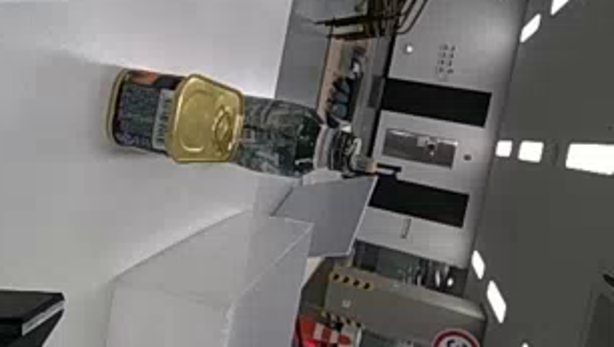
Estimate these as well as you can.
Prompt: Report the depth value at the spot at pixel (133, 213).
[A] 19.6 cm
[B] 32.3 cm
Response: B

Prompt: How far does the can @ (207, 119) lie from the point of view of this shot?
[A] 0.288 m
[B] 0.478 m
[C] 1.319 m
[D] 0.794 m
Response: A

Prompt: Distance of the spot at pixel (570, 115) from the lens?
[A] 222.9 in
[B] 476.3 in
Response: A

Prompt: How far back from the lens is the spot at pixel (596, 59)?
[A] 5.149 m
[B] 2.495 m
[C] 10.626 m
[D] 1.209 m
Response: A

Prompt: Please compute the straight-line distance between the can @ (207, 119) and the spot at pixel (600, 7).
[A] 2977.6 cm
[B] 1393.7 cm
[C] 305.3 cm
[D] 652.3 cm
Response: D

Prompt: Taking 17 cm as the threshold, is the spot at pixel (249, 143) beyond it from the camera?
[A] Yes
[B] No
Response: A

